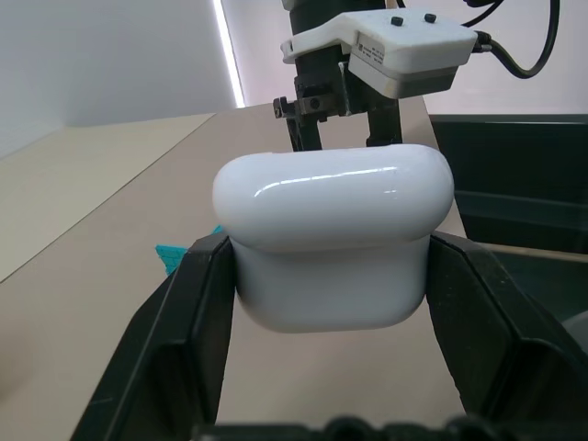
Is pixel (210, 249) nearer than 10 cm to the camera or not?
yes
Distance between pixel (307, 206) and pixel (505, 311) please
4.1 cm
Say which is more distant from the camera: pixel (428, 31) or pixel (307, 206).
pixel (428, 31)
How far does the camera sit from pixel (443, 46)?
13.6 cm
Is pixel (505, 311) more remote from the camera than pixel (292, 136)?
no
